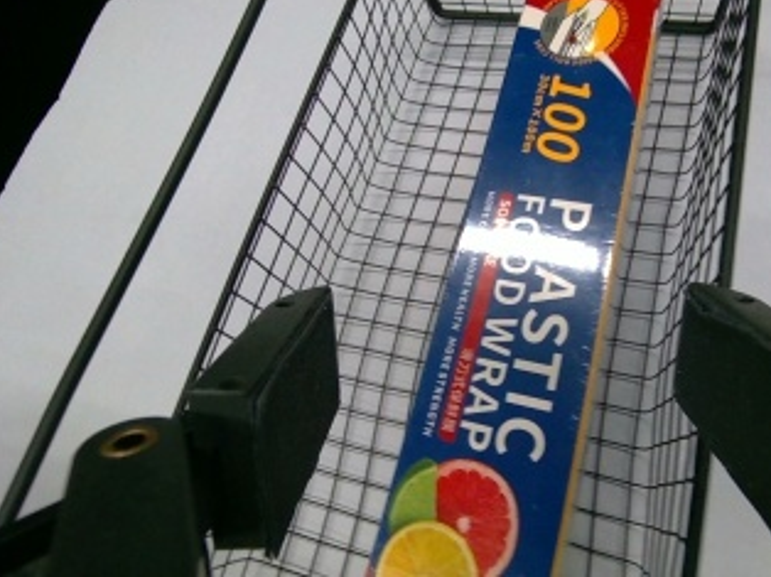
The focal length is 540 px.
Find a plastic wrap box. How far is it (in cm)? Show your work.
Position in the image: (558, 232)
Edges: (450, 268), (604, 302)
Span in the image = sqrt((604 - 450)^2 + (302 - 268)^2) = 158 px
Real span: about 5.0 cm
Depth = focal length * real span / span in the image = 540 * 5.0 / 158 = 17.1 cm
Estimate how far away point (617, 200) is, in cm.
17.5
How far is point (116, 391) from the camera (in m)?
0.26
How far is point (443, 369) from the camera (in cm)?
16.5
